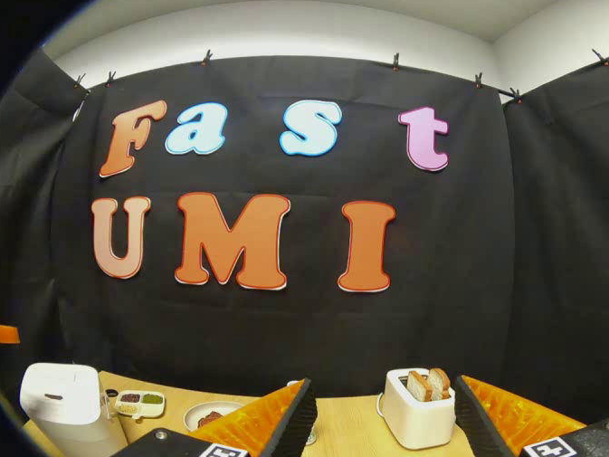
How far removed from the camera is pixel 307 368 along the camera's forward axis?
0.845 m

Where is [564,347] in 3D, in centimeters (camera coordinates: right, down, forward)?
(74.4, 40.1, 52.0)

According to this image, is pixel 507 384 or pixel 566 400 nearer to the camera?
pixel 566 400

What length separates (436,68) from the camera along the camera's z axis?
4.655ft

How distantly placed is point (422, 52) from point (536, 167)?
1249 millimetres

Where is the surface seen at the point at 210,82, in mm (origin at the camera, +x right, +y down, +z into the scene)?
(-408, -633, 951)

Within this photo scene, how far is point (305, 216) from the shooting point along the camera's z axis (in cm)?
89.3

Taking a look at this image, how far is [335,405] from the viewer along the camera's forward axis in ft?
2.258

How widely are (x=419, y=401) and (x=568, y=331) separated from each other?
1.821 feet

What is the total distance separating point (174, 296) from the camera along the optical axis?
2.846 feet

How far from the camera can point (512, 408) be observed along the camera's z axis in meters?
0.073

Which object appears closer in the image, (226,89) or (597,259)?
(597,259)

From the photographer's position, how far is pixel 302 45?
1244mm

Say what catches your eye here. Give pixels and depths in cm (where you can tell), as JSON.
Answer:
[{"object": "white toaster", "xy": [418, 415], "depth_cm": 42.5}, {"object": "rice cooker", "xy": [68, 411]}, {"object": "small divided dish", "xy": [139, 403]}]

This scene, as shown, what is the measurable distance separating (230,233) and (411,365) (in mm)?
782

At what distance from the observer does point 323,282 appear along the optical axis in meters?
0.876

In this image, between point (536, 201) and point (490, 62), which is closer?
point (536, 201)

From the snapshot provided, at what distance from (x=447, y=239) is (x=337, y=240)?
37.5 cm
